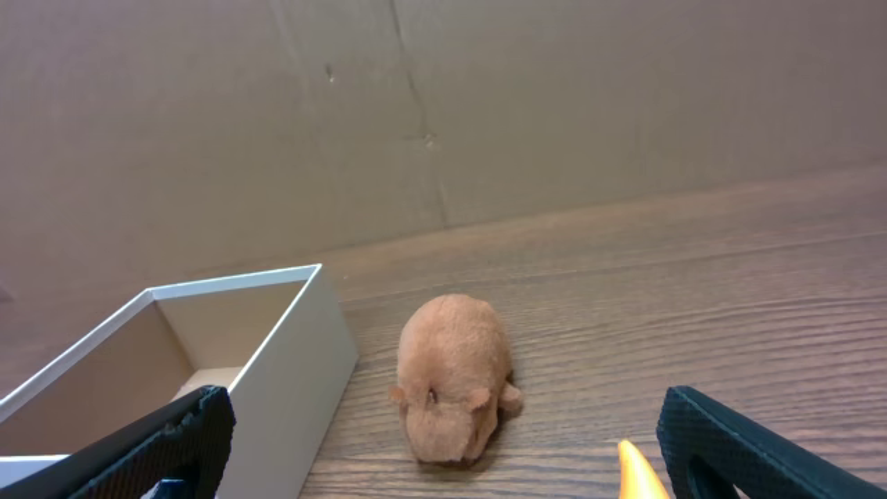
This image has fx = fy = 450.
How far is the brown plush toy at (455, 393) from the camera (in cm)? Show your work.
Real size ~ 10.5 cm
Endpoints: (431, 300), (472, 460)
Apparent size = sqrt((472 - 431)**2 + (460 - 300)**2) = 165 px
Distance = focal length * real size / apparent size = 450 * 10.5 / 165 = 28.6 cm
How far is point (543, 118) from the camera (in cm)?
55.6
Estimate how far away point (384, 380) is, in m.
0.388
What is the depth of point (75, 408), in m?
0.340
